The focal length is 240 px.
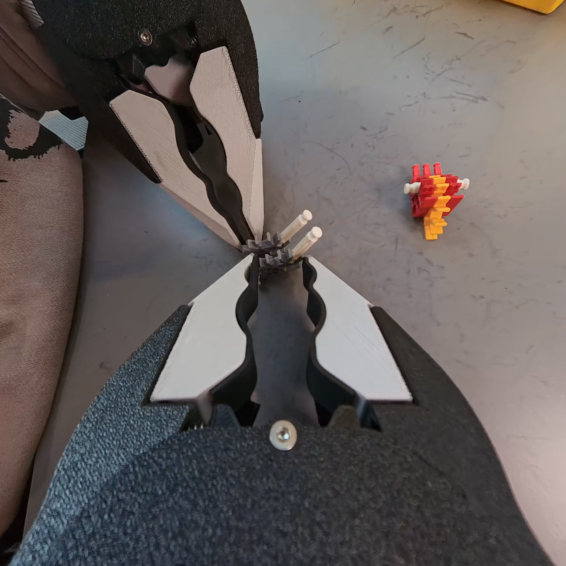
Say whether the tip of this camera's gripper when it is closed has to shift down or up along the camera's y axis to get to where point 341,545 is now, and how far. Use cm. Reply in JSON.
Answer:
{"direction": "down", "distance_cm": 5.7}

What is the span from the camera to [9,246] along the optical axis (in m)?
0.17

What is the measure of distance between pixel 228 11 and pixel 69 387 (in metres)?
0.25

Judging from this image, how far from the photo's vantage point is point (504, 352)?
0.13m

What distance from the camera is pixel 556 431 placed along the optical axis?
0.11 meters

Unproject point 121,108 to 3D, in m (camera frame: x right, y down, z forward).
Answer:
(-0.081, -0.088, 0.119)

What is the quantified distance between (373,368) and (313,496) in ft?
0.12

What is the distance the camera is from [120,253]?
19.8cm

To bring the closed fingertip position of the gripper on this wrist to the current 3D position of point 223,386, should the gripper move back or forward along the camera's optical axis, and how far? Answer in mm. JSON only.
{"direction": "back", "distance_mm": 87}

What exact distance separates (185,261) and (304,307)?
9.8cm

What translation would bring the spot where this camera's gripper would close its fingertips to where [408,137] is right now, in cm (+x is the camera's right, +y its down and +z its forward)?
(8.9, -8.9, 1.6)

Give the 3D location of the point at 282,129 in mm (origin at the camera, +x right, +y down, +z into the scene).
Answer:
(0, -125, 194)

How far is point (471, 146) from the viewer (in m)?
0.16

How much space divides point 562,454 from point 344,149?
210 millimetres

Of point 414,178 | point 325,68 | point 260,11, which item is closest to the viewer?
point 414,178

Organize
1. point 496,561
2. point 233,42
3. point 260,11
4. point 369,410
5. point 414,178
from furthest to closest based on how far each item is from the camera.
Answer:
1. point 260,11
2. point 414,178
3. point 233,42
4. point 369,410
5. point 496,561

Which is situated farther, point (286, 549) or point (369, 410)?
point (369, 410)

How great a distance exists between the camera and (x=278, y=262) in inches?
5.75

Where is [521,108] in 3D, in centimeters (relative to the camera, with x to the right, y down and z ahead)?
(15.7, -11.5, 15.6)

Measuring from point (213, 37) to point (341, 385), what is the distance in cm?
15.8

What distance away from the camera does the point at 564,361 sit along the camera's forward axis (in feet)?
0.39

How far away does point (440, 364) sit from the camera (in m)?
0.13

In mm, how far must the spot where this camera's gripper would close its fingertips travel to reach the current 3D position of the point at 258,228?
29

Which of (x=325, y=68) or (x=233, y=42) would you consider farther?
(x=325, y=68)

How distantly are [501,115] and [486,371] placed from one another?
0.544 ft

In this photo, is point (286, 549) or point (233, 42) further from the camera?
point (233, 42)

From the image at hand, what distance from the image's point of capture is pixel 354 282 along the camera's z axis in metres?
0.15
